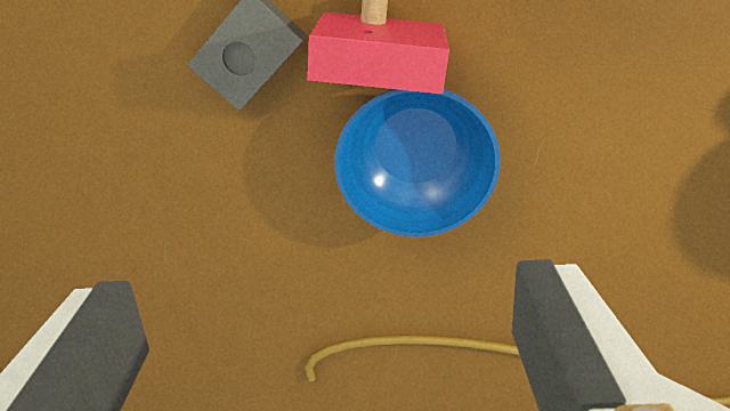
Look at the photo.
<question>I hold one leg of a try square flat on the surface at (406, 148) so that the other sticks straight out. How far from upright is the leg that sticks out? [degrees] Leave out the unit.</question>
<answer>0</answer>
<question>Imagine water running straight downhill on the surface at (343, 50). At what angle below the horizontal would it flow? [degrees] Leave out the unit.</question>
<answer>0</answer>
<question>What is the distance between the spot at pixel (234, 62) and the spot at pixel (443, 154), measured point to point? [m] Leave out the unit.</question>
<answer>0.145</answer>
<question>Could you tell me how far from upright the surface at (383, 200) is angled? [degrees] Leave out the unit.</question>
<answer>36</answer>
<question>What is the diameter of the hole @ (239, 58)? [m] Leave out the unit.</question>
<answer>0.021</answer>
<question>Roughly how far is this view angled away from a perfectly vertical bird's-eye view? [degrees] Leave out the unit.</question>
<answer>29</answer>
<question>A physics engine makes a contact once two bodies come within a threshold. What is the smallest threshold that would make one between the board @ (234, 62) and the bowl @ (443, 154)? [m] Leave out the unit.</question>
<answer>0.051</answer>
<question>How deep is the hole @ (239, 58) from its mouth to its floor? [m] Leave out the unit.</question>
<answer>0.004</answer>
